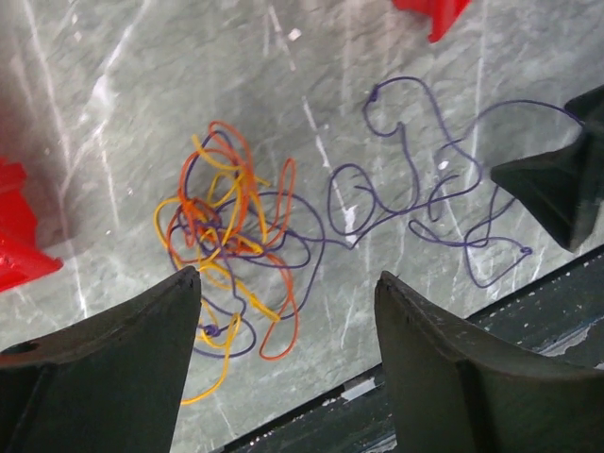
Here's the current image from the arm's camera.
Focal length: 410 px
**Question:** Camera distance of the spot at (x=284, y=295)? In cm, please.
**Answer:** 29.7 cm

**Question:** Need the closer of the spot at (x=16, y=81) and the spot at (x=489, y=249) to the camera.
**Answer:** the spot at (x=16, y=81)

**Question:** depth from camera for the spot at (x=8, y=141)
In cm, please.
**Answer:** 23.1 cm

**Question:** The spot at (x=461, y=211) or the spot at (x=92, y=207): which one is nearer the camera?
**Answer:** the spot at (x=92, y=207)

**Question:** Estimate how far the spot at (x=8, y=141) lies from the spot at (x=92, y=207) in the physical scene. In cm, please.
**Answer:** 5.7 cm

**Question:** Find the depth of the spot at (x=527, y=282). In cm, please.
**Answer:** 35.4 cm

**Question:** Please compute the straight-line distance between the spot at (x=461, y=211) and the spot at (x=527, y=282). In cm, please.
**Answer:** 10.1 cm

